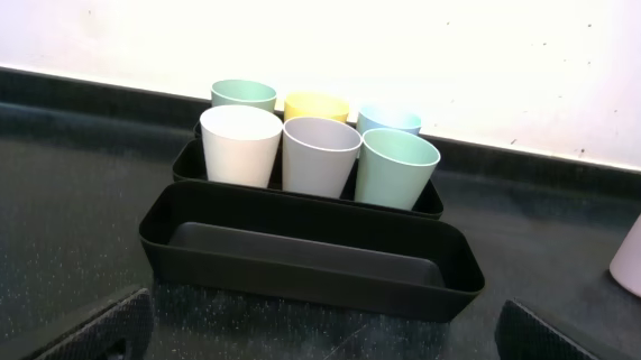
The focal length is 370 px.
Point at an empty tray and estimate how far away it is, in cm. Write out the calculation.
Pixel: (303, 282)
Edge pixels: (141, 224), (482, 275)
Span in pixels = √((482 − 141)² + (275 − 224)²) = 345 px
Real span ≈ 26.6 cm
Depth = focal length × real span / span in pixels = 370 × 26.6 / 345 = 28.5 cm
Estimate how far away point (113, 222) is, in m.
0.330
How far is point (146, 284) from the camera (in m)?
0.277
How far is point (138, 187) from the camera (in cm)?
38.0
